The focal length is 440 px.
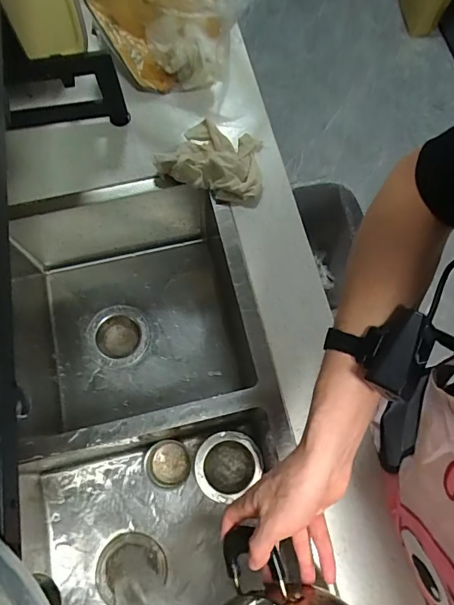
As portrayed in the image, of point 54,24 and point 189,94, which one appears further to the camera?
point 189,94

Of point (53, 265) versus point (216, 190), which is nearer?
point (216, 190)

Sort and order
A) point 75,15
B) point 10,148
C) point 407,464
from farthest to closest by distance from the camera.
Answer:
point 10,148 > point 75,15 > point 407,464

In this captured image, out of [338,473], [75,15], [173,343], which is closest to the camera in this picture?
[338,473]

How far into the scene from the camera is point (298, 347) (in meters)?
0.604

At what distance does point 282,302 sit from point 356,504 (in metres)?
0.273

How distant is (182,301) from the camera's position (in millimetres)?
810

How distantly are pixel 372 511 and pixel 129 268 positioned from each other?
547mm

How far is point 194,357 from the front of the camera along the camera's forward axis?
76.8 centimetres

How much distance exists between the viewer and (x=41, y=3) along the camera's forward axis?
0.560 m

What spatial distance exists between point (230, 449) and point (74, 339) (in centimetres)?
32.9

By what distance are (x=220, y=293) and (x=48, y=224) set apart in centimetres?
32.3

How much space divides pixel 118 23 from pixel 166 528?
2.576 feet

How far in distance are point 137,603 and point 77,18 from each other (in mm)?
736

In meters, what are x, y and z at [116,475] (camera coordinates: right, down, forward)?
(-0.181, 0.282, 0.724)

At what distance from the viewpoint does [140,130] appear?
713 mm

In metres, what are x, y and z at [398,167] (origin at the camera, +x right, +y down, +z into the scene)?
(0.154, -0.121, 0.398)

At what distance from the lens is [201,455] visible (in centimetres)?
71.1

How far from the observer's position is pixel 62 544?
27.30 inches

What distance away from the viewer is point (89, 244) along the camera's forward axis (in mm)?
764

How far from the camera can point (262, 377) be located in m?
0.594

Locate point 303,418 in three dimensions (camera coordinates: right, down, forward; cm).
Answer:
(10.0, 15.2, 58.2)

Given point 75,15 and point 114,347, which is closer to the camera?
point 75,15
